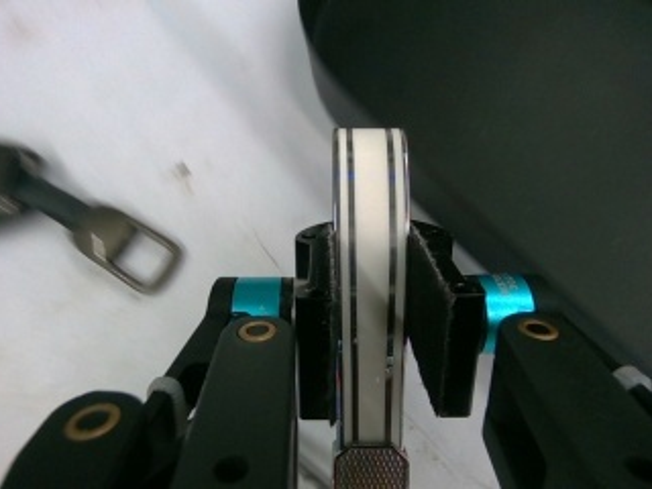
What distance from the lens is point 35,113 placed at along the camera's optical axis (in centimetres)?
19.6

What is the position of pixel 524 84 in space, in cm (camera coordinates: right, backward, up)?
(7.7, -17.2, 6.2)

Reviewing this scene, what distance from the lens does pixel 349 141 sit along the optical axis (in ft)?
0.291

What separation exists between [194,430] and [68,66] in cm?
21.4

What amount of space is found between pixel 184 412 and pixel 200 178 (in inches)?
4.83

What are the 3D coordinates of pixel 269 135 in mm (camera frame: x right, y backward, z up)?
(-22, -177, 44)

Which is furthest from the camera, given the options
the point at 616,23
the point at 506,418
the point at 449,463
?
the point at 616,23

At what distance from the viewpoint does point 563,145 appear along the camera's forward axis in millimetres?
161

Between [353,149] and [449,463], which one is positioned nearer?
[353,149]

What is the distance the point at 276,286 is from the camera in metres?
0.086

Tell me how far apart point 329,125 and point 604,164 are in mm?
101

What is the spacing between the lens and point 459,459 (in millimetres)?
130

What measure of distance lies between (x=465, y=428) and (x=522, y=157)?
0.315ft

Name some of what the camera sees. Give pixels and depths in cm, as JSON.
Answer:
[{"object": "white key fob", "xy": [371, 284], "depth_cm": 8.8}]

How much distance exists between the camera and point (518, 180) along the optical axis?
15.8cm

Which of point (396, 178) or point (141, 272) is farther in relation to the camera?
point (141, 272)

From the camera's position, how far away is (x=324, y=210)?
0.163 metres

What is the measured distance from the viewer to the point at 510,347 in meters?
0.065
